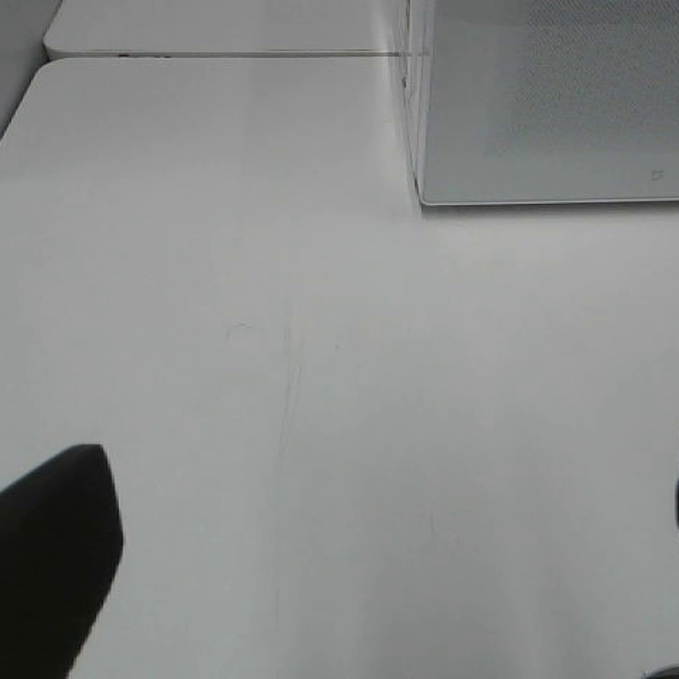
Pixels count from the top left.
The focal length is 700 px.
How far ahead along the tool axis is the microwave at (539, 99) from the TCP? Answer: 14.9 in more.
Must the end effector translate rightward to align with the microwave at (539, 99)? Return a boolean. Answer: True
